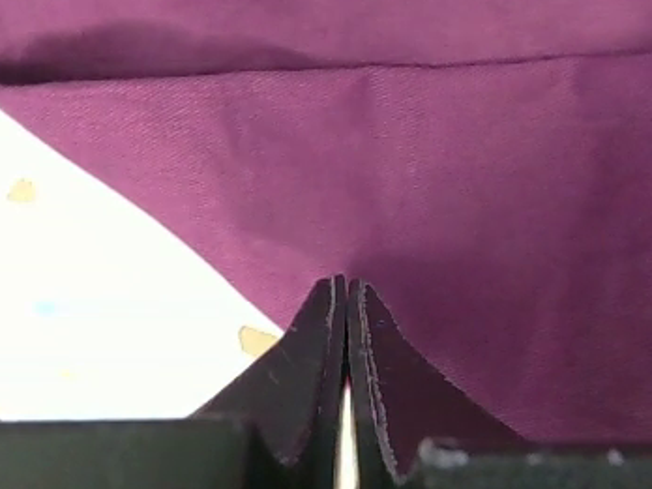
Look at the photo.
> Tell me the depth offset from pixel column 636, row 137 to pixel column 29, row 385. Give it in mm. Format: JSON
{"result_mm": 125}
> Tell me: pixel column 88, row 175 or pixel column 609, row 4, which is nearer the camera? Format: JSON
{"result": "pixel column 609, row 4"}
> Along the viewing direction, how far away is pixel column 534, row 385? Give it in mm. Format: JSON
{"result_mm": 146}
